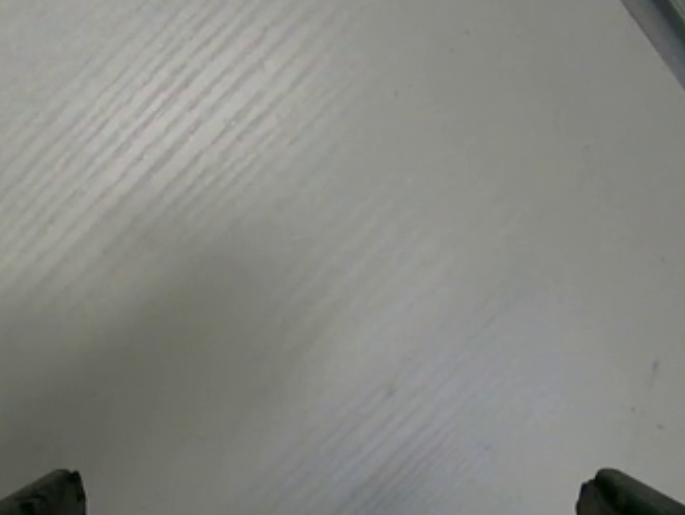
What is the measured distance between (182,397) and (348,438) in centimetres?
4.8

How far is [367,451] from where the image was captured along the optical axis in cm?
22.7

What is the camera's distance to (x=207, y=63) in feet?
0.709

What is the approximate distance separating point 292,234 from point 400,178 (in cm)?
3.4

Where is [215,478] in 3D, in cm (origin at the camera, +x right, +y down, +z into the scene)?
(-3.5, 6.0, 21.8)

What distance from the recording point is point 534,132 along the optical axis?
0.775 ft

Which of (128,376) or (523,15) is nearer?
(128,376)

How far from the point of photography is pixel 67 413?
210 millimetres

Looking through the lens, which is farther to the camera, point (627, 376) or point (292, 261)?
point (627, 376)

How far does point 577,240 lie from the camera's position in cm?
24.0

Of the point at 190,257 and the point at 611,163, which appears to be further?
the point at 611,163

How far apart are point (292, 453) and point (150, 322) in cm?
5.3

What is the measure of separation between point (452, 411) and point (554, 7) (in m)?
0.117

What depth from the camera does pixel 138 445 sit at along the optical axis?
21.4 centimetres

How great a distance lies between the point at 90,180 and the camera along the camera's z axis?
0.690ft

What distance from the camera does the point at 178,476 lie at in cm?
21.6

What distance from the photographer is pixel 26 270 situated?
207 mm

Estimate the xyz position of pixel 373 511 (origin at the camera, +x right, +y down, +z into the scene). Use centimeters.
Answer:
(0.9, 7.3, 22.8)

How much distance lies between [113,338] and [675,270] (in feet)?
0.539

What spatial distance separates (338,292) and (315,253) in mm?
12

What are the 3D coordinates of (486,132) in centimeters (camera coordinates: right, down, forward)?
(4.0, -3.4, 23.3)
